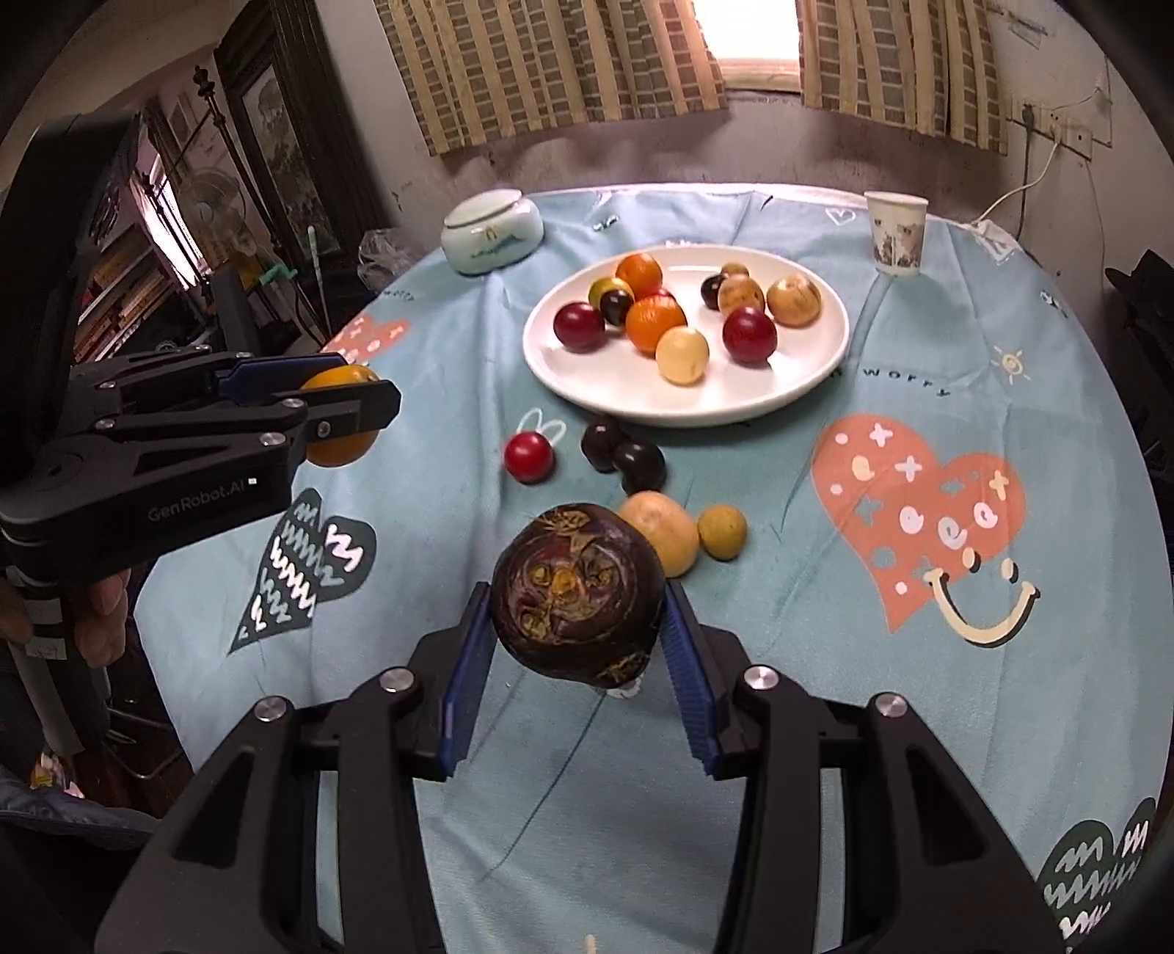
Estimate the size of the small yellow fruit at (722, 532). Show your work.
Actual span ≈ 2.8 cm
Opposite edges: (722, 505), (722, 560)
Span in the image = 560 - 505 = 55 px
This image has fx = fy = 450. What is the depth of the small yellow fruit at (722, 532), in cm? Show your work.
Distance = focal length · actual span / span in the image = 450 · 2.8 / 55 = 22.9 cm
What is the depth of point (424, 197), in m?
1.309
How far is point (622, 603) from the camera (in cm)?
10.0
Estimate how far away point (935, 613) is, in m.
0.171
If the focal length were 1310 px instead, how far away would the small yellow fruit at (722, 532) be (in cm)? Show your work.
Distance = focal length · actual span / span in the image = 1310 · 2.8 / 55 = 66.7 cm
